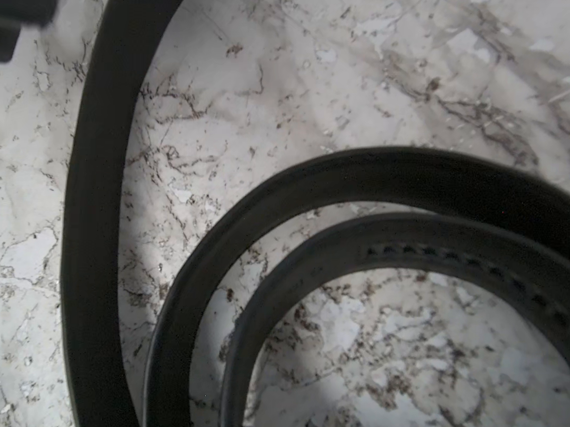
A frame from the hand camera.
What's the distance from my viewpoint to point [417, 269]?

Around 13.1 centimetres

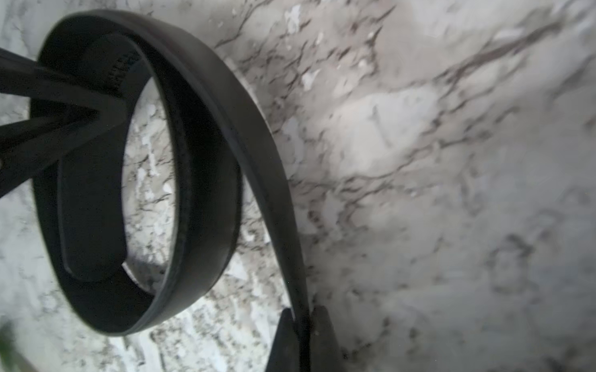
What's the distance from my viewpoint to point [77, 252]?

Around 17.0 centimetres

